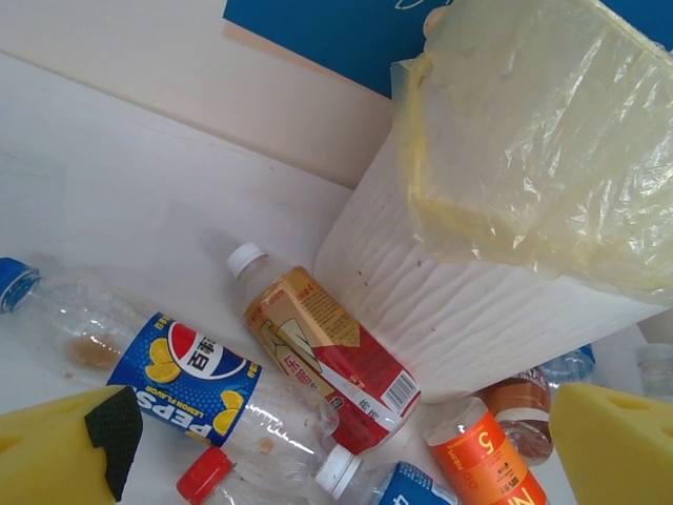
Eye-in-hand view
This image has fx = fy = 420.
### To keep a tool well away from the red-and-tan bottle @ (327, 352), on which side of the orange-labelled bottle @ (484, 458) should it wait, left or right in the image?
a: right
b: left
a

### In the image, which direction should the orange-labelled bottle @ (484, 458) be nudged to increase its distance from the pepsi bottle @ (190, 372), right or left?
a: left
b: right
b

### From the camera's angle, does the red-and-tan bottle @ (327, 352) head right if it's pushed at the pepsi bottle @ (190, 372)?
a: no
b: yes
a

